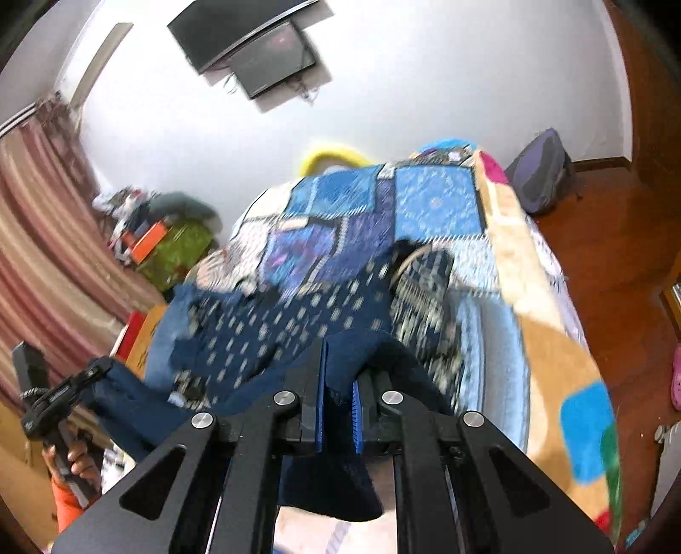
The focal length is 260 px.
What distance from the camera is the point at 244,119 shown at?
1.17m

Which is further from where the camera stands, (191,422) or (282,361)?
(282,361)

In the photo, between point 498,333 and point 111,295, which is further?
point 111,295

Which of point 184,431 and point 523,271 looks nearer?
point 184,431

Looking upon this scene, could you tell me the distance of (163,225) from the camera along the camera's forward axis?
133.7 centimetres

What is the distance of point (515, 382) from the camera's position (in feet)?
0.66

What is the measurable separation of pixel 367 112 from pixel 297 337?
1207 millimetres

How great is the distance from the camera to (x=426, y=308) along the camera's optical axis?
25.8 cm

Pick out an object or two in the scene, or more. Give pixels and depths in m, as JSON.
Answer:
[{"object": "bed", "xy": [434, 205], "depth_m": 0.542}]

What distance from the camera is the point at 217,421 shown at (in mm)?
64

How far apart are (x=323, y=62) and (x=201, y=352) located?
1.28 meters

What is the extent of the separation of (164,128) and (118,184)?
746mm

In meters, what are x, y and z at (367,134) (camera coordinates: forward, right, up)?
(1.184, 0.175, 0.758)

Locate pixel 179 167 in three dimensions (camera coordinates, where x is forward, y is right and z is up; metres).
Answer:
(1.388, -1.003, 0.754)

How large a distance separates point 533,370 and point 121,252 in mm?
2125

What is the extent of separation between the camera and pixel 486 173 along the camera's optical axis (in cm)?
52.5

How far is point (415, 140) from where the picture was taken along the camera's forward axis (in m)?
1.17

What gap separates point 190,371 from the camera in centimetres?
35.7
